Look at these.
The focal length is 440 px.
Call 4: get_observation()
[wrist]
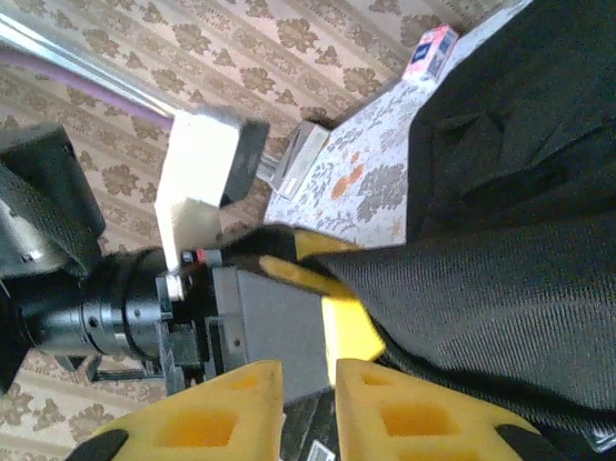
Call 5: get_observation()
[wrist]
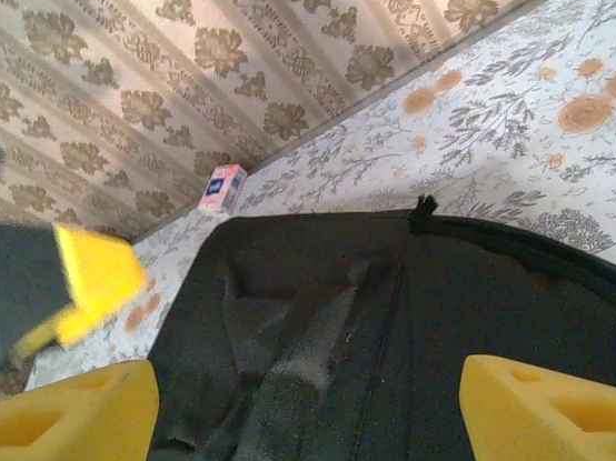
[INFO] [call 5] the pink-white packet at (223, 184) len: 7.6 cm
